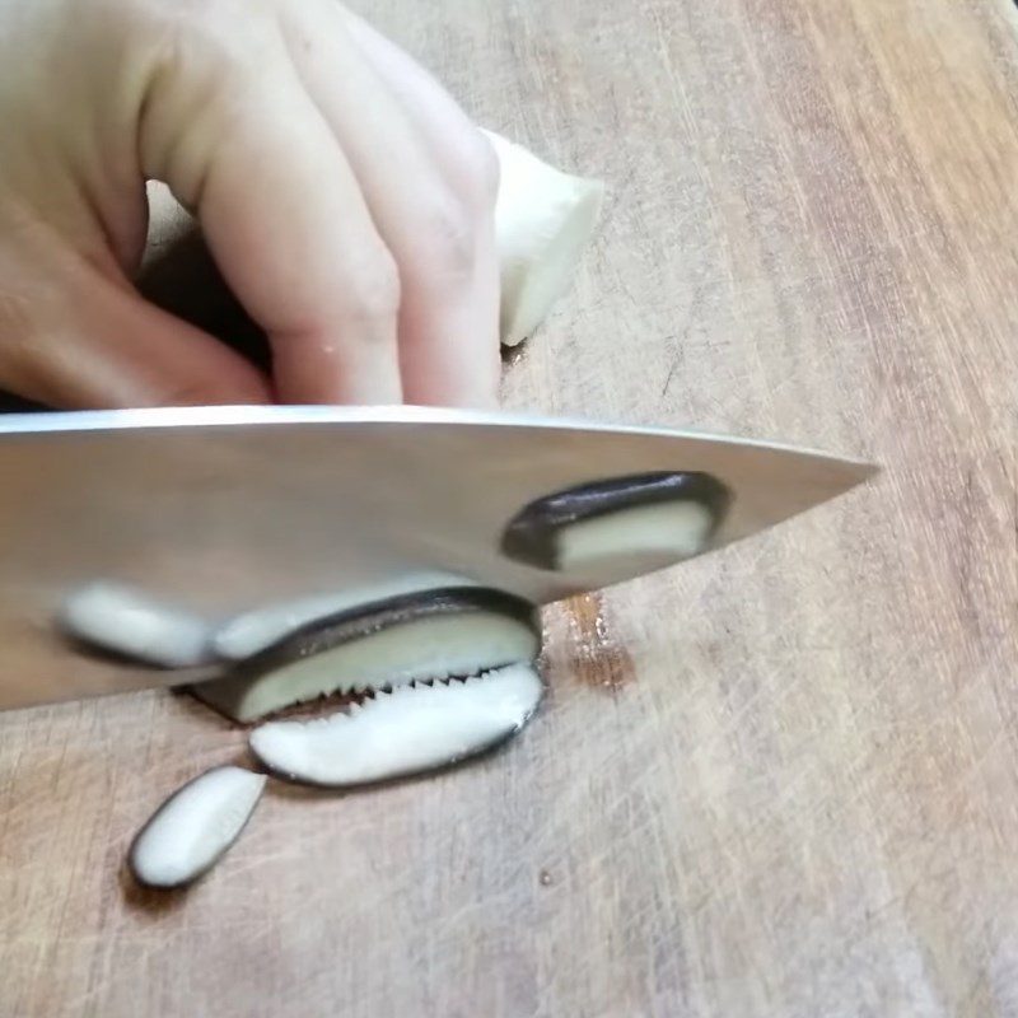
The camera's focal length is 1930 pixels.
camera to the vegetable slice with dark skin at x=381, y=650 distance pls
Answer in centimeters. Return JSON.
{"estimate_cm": 26.9}

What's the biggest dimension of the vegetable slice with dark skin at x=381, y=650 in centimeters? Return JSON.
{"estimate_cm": 4.9}

